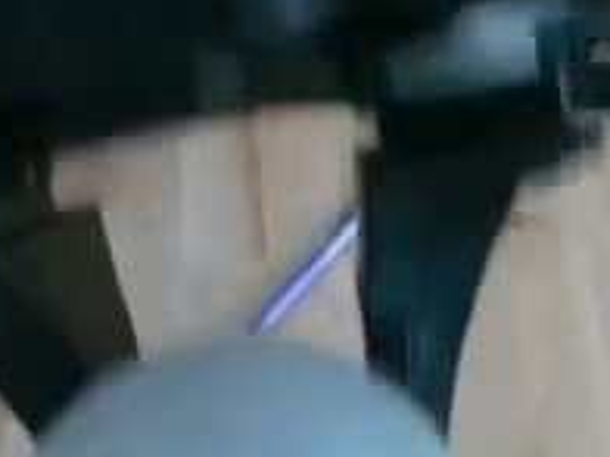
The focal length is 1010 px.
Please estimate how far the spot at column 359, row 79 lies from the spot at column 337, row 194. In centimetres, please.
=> About 43.8 centimetres.
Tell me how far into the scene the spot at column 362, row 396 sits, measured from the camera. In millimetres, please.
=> Estimated at 122 millimetres.
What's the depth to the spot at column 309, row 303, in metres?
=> The spot at column 309, row 303 sits about 0.533 metres away.
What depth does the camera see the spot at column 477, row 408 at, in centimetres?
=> 51.4 centimetres, roughly.
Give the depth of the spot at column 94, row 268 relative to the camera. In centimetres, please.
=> Roughly 16.3 centimetres.
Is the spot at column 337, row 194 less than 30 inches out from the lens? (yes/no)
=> Yes.
